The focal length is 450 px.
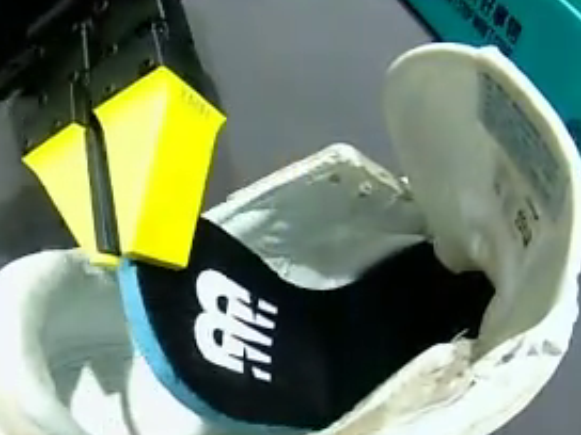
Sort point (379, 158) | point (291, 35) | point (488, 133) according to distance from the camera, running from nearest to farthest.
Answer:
point (488, 133), point (379, 158), point (291, 35)

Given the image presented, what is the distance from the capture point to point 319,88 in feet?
1.18

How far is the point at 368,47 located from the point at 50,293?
1.323 ft

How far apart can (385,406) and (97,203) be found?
83mm

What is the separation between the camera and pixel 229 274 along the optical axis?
12.5 centimetres

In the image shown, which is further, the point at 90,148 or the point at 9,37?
the point at 9,37

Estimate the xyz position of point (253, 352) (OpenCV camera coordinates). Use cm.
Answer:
(-1.0, 3.7, 11.9)

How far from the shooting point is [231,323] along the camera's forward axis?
11.7cm

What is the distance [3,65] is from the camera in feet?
0.42

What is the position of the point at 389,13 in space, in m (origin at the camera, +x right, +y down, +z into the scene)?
(0.131, -0.244, 0.500)

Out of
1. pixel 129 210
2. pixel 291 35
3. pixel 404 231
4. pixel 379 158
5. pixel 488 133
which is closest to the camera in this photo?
pixel 129 210

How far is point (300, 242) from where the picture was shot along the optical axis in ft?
0.55

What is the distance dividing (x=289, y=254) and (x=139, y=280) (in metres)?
0.09

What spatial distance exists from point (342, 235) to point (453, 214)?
1.71 inches

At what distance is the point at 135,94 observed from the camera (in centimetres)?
9.1

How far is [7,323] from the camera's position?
3.24 inches

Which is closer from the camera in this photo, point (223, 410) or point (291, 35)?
point (223, 410)

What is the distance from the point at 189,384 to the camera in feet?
0.30

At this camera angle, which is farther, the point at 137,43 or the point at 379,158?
the point at 379,158

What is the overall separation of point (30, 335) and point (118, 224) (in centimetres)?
3.3

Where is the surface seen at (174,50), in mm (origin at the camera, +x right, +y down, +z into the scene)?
(-24, -39, 97)

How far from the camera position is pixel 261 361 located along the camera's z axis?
0.12m

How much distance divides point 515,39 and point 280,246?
1.128 feet
